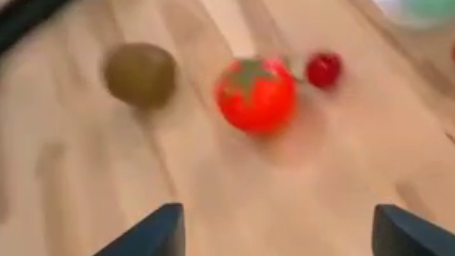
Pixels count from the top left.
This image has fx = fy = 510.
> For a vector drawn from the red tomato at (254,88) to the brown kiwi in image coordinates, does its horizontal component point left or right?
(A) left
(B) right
(A) left
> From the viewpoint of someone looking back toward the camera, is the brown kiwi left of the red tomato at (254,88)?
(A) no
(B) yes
(A) no
